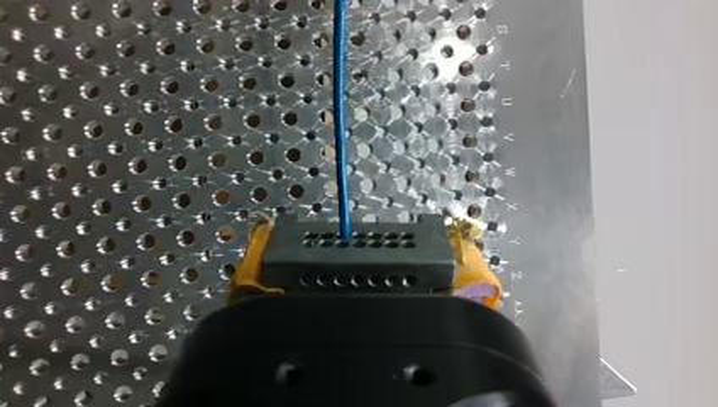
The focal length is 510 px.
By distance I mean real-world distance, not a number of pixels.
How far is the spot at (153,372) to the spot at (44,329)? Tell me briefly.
Estimated: 0.062 meters.
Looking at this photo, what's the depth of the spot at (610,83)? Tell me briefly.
0.326 meters from the camera.
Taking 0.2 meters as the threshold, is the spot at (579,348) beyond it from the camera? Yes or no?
Yes
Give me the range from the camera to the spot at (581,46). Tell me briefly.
Maybe 0.304 meters.
